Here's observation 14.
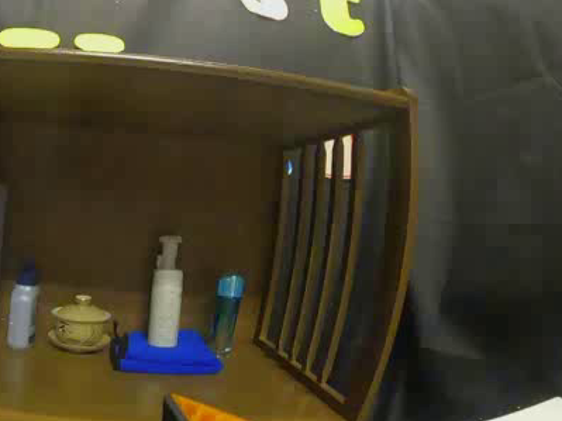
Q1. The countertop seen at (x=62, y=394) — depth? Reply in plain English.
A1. The camera sees the countertop seen at (x=62, y=394) at a depth of 41.3 cm.

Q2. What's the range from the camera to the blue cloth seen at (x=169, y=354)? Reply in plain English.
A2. The photo places the blue cloth seen at (x=169, y=354) at a depth of 56.1 cm.

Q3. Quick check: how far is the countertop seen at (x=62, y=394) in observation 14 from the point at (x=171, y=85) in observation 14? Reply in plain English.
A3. The countertop seen at (x=62, y=394) in observation 14 and the point at (x=171, y=85) in observation 14 sit about 38.3 cm from each other.

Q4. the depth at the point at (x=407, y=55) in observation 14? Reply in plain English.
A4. The photo places the point at (x=407, y=55) in observation 14 at a depth of 156.1 cm.

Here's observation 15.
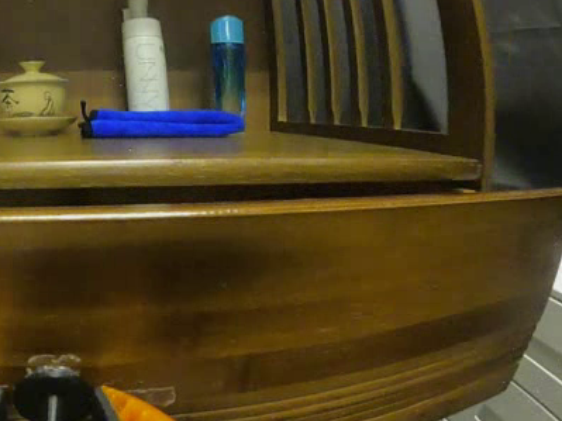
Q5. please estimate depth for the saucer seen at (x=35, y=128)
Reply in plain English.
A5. Seen from the camera, the saucer seen at (x=35, y=128) lies at a depth of 37.2 cm.

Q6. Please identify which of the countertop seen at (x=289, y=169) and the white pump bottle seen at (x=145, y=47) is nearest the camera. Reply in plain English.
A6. Looking at the countertop seen at (x=289, y=169) and the white pump bottle seen at (x=145, y=47), what sits nearer the lens is the countertop.

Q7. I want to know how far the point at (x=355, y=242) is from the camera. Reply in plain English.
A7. Along the camera's viewing axis, the point at (x=355, y=242) is 16.9 cm out.

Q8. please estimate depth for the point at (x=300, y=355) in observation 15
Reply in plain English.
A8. The point at (x=300, y=355) in observation 15 has a depth from the camera of 17.3 cm.

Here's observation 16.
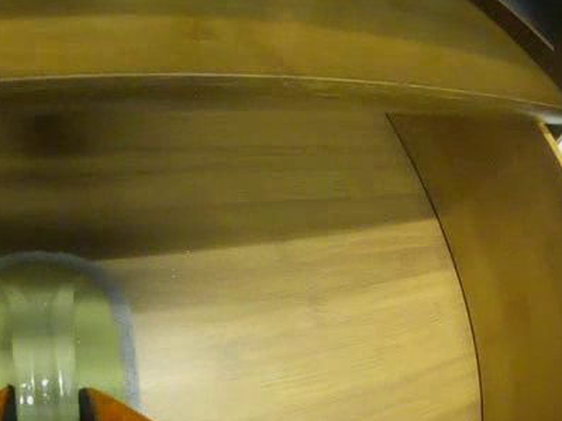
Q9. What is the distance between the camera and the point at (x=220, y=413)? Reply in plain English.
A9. The camera depth at the point at (x=220, y=413) is 17.7 cm.

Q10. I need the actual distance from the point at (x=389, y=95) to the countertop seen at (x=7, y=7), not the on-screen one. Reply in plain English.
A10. The real-world distance between the point at (x=389, y=95) and the countertop seen at (x=7, y=7) is approximately 12.8 cm.

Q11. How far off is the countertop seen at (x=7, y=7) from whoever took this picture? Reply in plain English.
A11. The depth of the countertop seen at (x=7, y=7) is 10.7 cm.

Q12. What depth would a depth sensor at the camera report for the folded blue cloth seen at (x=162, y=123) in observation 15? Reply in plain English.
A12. The camera is separated from the folded blue cloth seen at (x=162, y=123) in observation 15 by 37.6 cm.

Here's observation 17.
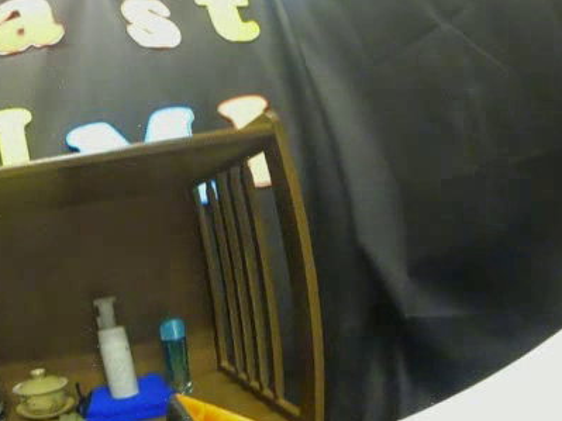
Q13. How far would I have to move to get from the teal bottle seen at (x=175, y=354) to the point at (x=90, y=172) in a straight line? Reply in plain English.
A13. A string stretched from the teal bottle seen at (x=175, y=354) to the point at (x=90, y=172) would measure 35.1 cm.

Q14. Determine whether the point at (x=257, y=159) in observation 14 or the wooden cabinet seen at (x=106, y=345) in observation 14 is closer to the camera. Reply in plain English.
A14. Between the wooden cabinet seen at (x=106, y=345) in observation 14 and the point at (x=257, y=159) in observation 14, the nearer to the camera turns out to be the wooden cabinet seen at (x=106, y=345) in observation 14.

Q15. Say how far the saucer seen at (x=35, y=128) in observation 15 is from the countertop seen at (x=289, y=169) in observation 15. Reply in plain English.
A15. Measured in 3D, the distance from the saucer seen at (x=35, y=128) in observation 15 to the countertop seen at (x=289, y=169) in observation 15 is 26.8 cm.

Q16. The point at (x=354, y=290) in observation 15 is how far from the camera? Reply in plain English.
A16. Seen from the camera, the point at (x=354, y=290) in observation 15 lies at a depth of 17.5 cm.

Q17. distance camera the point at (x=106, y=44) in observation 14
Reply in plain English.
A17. The point at (x=106, y=44) in observation 14 is at a depth of 118.6 cm.

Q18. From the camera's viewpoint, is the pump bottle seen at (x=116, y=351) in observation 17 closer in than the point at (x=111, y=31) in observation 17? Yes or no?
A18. yes

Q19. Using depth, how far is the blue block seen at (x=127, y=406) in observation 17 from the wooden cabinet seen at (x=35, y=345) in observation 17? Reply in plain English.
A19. The wooden cabinet seen at (x=35, y=345) in observation 17 lies at a distance from the blue block seen at (x=127, y=406) in observation 17 of about 21.0 cm.

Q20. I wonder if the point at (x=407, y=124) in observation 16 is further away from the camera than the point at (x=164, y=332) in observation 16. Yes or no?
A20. yes

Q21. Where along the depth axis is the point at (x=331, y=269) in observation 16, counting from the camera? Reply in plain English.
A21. From where the picture was taken, the point at (x=331, y=269) in observation 16 is about 23.8 cm away.

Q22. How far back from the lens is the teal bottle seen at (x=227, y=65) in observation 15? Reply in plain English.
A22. The teal bottle seen at (x=227, y=65) in observation 15 lies at roughly 46.3 cm from the camera.

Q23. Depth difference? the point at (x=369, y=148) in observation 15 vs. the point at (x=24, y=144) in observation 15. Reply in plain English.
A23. The distance from the camera to the point at (x=369, y=148) in observation 15 exceeds that to the point at (x=24, y=144) in observation 15 by 6.1 cm.

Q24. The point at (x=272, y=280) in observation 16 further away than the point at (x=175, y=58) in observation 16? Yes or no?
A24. yes

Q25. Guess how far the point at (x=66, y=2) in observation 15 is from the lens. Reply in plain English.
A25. The camera sees the point at (x=66, y=2) in observation 15 at a depth of 45.6 cm.

